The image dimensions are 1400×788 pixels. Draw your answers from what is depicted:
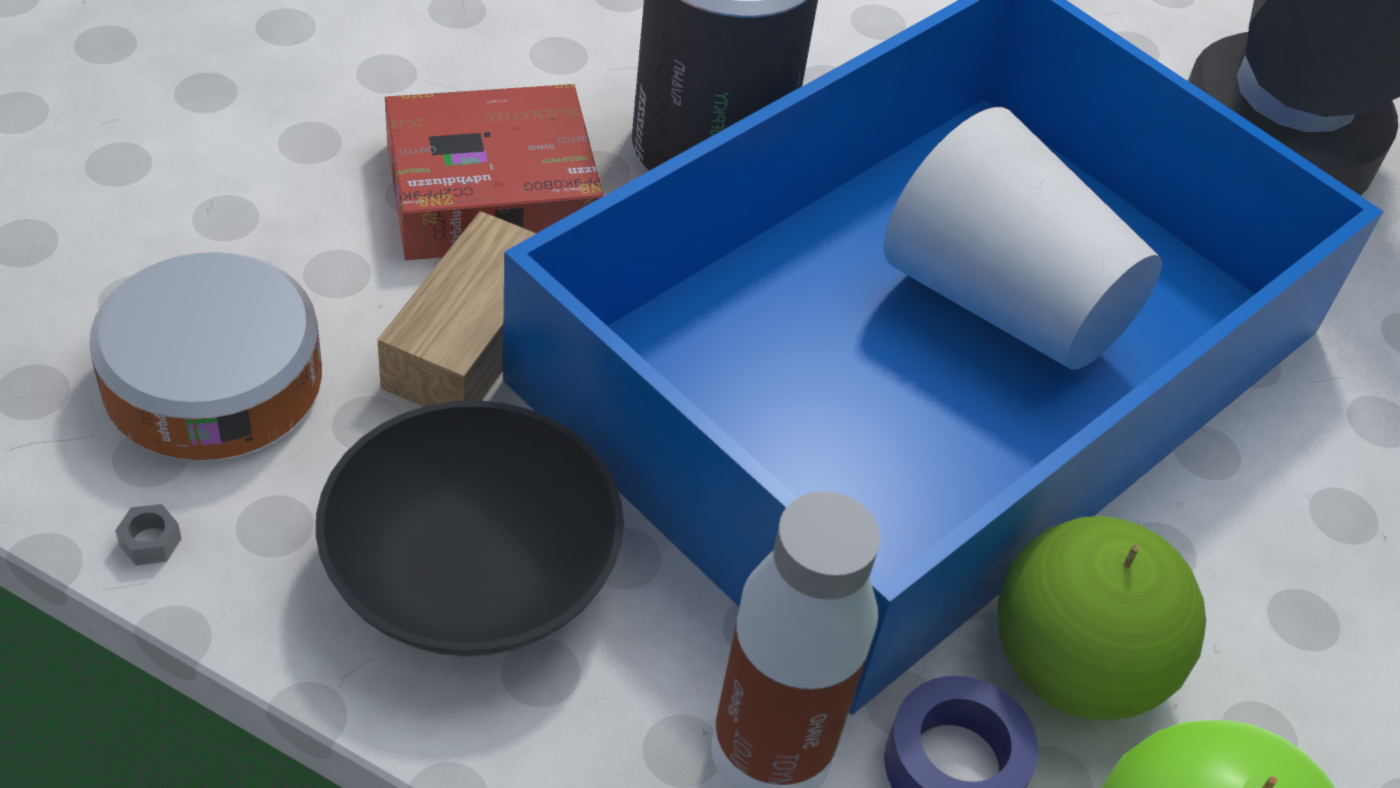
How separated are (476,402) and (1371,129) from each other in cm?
44.5

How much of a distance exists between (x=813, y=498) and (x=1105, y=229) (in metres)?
0.235

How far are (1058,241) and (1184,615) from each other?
16.6 centimetres

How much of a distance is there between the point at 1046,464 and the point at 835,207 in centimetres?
21.8

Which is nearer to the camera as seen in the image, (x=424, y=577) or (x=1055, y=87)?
(x=424, y=577)

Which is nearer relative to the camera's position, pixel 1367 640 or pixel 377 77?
pixel 1367 640

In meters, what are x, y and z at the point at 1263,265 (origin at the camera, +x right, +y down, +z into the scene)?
(0.249, -0.057, 0.765)

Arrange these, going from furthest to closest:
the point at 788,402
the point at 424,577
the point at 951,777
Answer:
the point at 788,402 → the point at 424,577 → the point at 951,777

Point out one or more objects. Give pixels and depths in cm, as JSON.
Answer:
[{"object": "bottle", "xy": [799, 647], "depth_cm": 52.3}]

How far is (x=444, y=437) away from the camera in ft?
2.161

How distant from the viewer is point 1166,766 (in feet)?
1.783

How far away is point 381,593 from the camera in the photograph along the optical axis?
0.626m

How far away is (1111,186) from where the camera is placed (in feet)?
2.659

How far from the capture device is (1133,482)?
0.702 metres

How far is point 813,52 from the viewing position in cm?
86.1

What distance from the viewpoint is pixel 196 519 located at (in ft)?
2.128

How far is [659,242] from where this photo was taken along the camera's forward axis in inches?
28.07

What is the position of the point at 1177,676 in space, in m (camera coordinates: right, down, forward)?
(0.164, 0.097, 0.596)
